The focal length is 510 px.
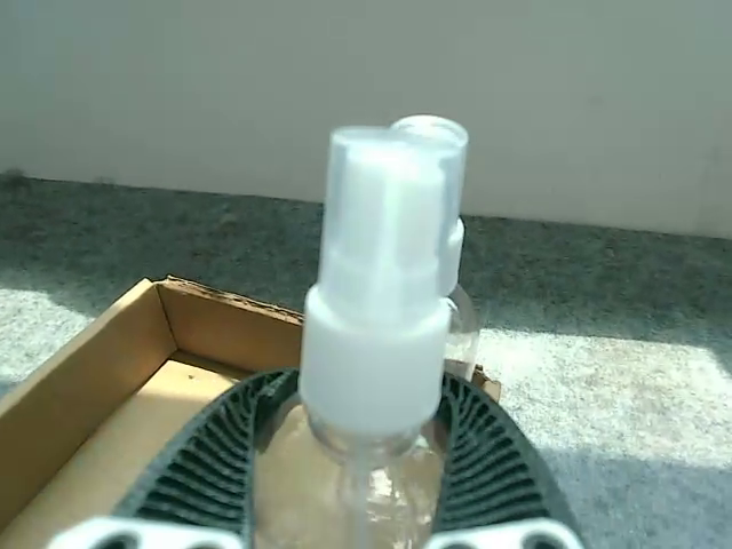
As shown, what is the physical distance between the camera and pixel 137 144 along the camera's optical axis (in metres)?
0.339

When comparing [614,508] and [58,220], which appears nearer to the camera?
[614,508]

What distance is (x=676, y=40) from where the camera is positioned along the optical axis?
0.915 feet

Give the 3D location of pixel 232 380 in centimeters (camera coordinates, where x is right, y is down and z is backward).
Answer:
(-6.5, 4.7, -22.8)

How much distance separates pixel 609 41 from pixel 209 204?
0.259 meters

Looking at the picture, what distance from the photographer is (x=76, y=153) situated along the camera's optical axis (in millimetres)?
346

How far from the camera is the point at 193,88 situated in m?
0.314

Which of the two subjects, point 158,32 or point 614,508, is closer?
point 614,508

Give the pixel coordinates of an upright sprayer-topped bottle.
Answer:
[367, 344]

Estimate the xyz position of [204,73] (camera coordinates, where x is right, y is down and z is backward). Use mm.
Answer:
(-104, -120, -308)

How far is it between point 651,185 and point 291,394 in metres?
0.308

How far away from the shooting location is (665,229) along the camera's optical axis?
35.4cm

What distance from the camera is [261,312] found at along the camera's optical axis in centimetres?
21.1

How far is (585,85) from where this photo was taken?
29.7cm

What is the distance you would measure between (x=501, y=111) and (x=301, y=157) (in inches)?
5.07

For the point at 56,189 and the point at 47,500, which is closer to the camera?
the point at 47,500

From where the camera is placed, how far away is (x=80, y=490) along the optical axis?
18.6 centimetres

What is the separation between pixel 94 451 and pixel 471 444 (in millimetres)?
168
